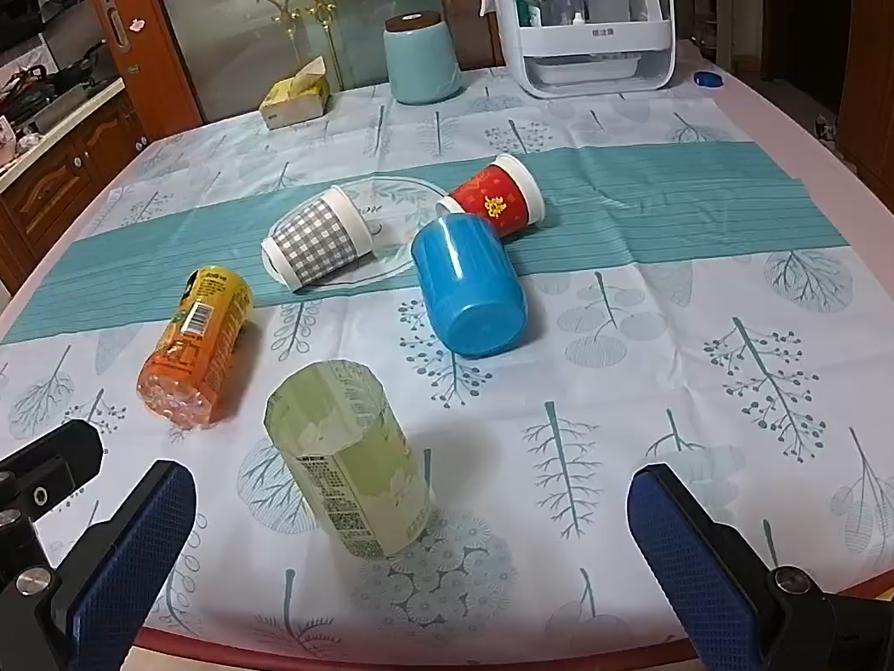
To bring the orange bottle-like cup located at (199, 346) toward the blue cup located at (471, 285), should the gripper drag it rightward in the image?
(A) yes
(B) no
A
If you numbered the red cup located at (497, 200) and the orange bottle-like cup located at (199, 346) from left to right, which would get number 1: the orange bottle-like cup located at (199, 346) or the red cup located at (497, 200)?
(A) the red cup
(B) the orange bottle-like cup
B
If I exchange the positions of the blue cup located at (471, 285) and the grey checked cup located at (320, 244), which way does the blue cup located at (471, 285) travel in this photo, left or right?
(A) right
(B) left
B
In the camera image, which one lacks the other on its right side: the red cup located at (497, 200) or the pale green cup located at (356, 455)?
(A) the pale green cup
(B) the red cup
B
